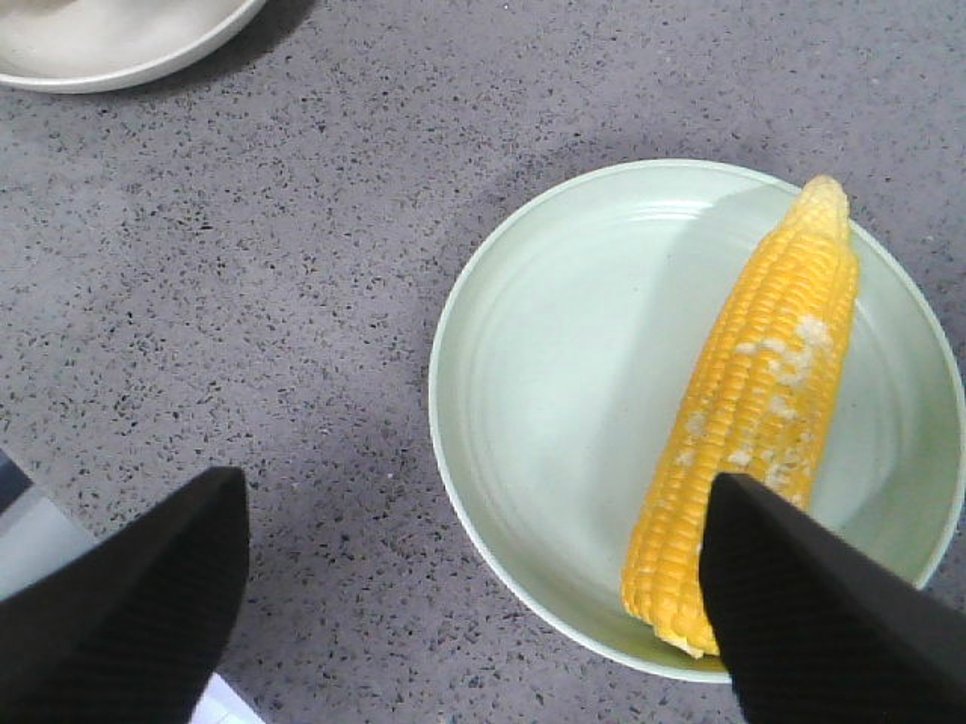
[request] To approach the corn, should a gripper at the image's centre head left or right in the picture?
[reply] Right
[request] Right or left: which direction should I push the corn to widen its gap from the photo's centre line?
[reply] Right
